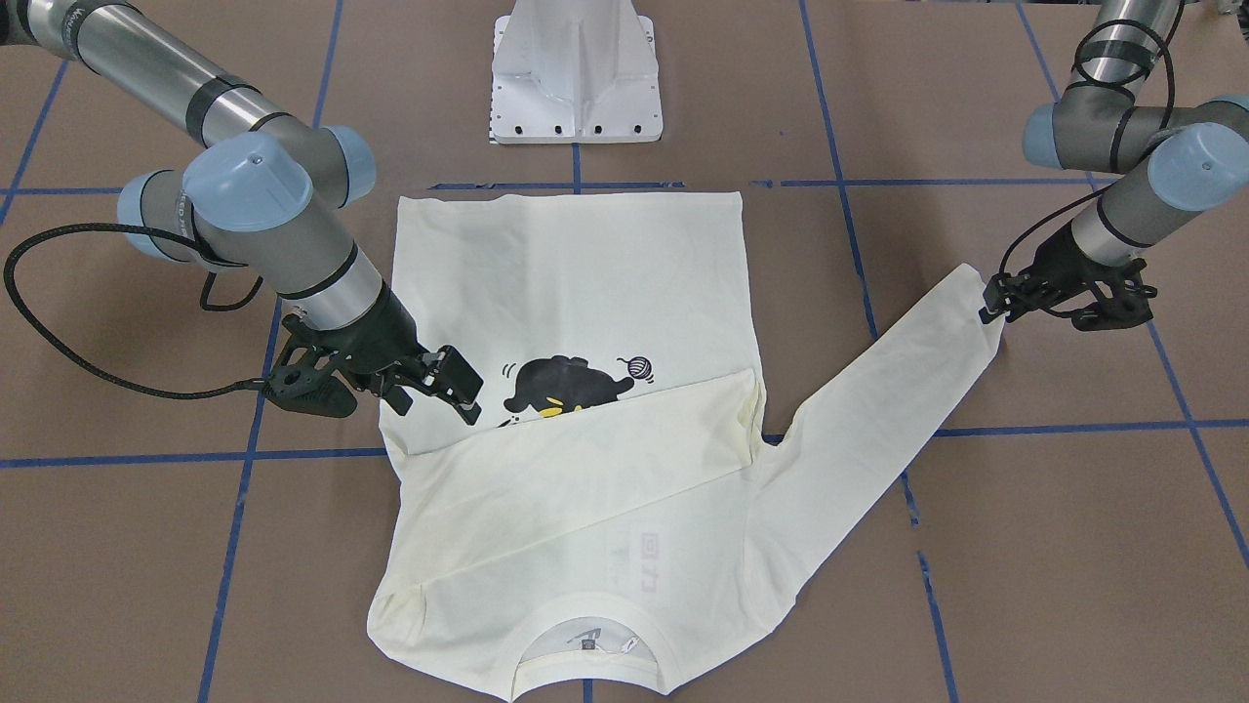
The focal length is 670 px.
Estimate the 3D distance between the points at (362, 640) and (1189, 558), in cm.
97.2
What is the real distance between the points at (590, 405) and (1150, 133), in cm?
69.5
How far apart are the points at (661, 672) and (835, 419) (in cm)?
37.3
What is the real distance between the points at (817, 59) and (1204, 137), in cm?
62.3
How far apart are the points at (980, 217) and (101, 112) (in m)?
1.332
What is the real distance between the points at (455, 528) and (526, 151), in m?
0.567
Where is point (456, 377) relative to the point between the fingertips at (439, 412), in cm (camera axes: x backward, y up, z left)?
9.1, 4.0, -4.1
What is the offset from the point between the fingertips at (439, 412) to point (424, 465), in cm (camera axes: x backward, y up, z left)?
-8.8, -7.0, 4.2
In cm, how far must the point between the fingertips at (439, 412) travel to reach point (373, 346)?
14.8
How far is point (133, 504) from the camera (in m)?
0.781
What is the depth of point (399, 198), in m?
0.972
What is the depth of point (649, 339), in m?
0.895
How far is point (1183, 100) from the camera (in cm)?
113.4
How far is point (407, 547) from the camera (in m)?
0.753
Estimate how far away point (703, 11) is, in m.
1.167
